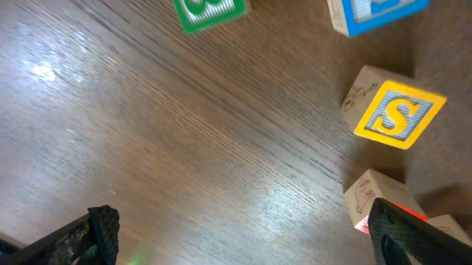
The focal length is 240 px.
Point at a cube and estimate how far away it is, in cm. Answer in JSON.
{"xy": [203, 14], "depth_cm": 10.6}
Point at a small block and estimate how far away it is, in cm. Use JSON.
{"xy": [443, 221], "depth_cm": 17.1}
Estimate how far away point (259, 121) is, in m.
0.161
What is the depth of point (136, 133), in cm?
18.1
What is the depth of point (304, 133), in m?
0.160
